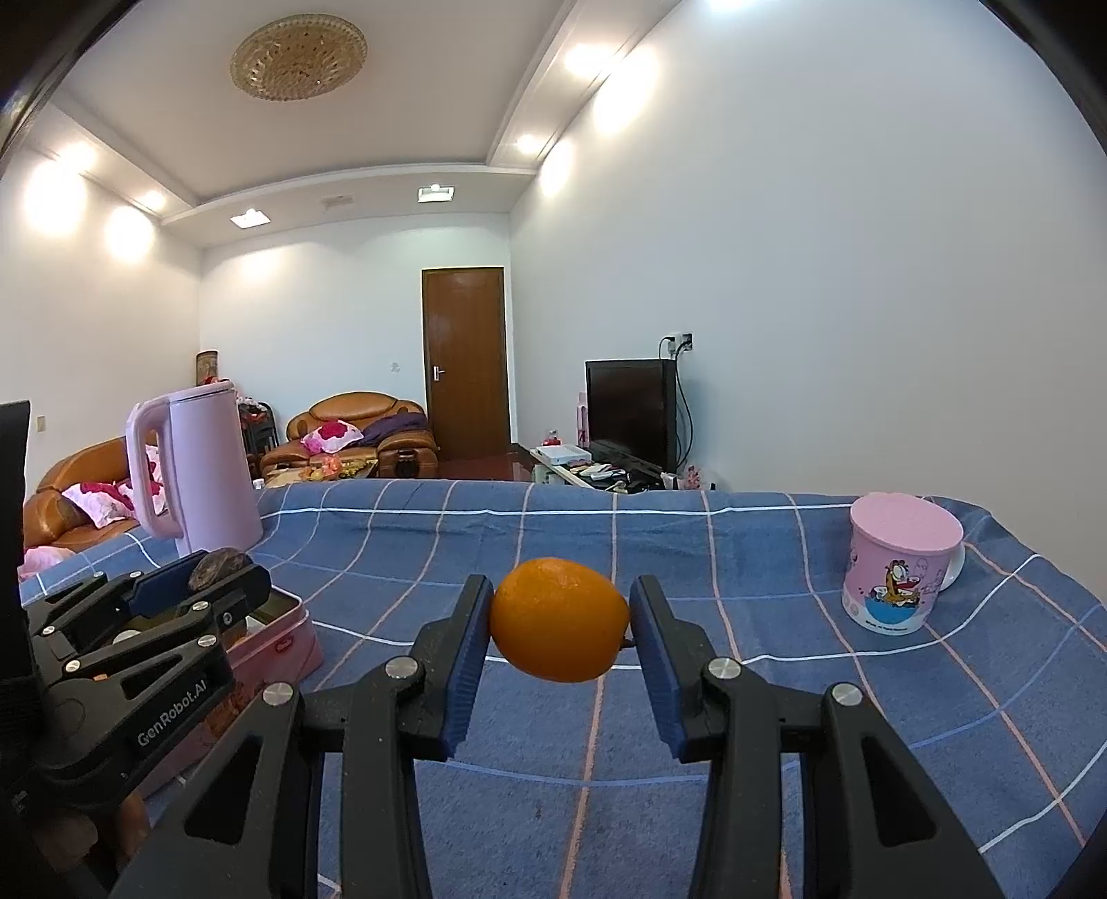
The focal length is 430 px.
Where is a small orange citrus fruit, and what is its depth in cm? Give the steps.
Position in the image: (559, 619)
Edges: (492, 600), (621, 640)
Span in pixels = sqrt((621 - 492)^2 + (640 - 600)^2) = 135 px
True span ≈ 3.6 cm
Depth = focal length * true span / span in pixels = 430 * 3.6 / 135 = 11.5 cm
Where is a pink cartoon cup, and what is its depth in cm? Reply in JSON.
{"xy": [905, 544], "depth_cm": 21.7}
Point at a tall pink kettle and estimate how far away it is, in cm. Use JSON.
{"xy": [205, 472], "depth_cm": 37.8}
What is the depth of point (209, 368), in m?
3.24
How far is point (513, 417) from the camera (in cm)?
455.6
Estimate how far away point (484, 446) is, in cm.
451.7
